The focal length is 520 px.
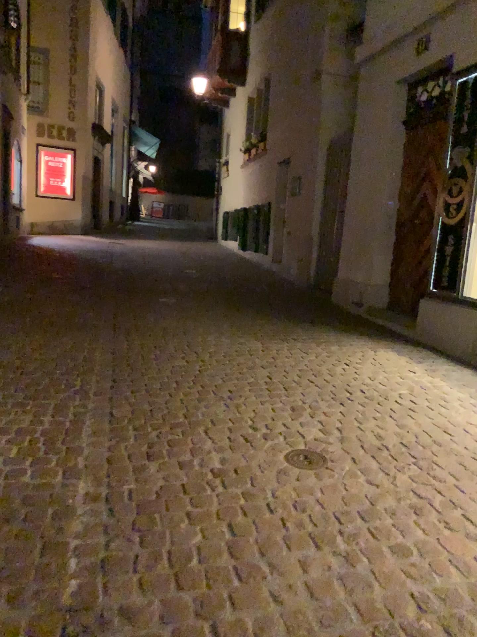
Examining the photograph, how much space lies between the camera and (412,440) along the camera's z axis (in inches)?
106

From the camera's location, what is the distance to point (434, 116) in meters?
4.66

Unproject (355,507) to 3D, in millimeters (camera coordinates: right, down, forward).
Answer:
(462, 769, 2062)

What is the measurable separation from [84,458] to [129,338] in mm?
1999

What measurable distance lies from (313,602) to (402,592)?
0.95 ft

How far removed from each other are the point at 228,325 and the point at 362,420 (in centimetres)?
214

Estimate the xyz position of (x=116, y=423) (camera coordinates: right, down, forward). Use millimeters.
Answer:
(-633, 583, 2750)

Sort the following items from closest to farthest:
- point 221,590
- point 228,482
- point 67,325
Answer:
1. point 221,590
2. point 228,482
3. point 67,325

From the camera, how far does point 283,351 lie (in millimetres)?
4160

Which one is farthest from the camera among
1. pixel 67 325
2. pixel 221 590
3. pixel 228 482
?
pixel 67 325

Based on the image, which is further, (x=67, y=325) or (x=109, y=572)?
(x=67, y=325)

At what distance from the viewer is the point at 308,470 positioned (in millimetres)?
2332

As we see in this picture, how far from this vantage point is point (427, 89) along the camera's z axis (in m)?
4.76

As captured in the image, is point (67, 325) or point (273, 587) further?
point (67, 325)

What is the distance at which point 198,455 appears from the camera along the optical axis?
2.44 m

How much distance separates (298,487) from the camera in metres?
2.19

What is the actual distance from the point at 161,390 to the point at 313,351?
145cm

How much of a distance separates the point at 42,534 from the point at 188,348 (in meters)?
2.38

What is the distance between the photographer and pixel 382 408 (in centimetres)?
310

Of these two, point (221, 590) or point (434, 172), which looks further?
point (434, 172)

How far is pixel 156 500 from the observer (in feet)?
6.78

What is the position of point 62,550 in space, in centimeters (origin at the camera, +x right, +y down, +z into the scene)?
(-58, 79, 175)

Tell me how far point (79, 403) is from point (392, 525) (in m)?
1.80
